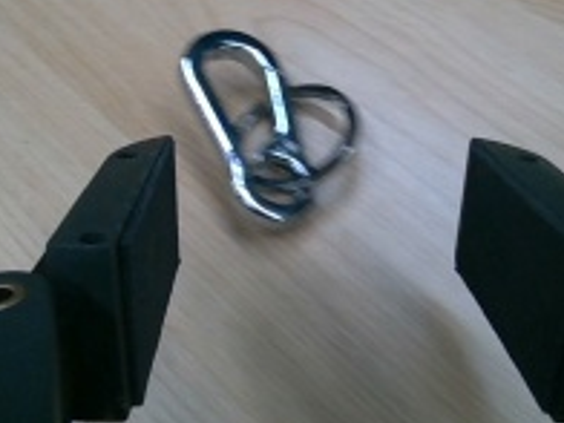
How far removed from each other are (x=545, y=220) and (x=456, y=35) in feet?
0.281

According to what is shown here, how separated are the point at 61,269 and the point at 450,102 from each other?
0.328 ft

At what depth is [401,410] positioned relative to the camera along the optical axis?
11.3cm

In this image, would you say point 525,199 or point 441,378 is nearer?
point 525,199

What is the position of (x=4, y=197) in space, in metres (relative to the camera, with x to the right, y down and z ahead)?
(-0.065, -0.003, 0.144)

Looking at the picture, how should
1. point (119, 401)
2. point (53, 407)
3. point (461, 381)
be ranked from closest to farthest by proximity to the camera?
point (53, 407) → point (119, 401) → point (461, 381)

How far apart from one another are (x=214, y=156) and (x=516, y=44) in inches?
3.03

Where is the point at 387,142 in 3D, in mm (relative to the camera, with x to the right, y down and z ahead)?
(23, -16, 139)

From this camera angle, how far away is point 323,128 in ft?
0.469

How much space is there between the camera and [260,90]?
0.493 feet

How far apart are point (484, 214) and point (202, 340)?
59 millimetres

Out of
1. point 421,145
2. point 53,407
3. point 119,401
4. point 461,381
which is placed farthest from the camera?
point 421,145

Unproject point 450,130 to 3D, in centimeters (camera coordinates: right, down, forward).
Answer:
(3.7, -1.8, 13.9)

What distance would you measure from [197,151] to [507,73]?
74 millimetres

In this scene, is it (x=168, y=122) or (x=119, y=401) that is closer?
(x=119, y=401)

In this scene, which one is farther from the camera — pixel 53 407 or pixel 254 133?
pixel 254 133

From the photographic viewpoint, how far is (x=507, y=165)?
0.091m

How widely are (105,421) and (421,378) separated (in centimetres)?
6.0

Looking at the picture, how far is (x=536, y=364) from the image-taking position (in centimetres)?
8.2

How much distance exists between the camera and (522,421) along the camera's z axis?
0.362 ft

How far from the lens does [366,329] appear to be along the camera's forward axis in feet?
0.396

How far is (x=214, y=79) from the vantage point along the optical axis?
153mm

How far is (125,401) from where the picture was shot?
7.8 cm
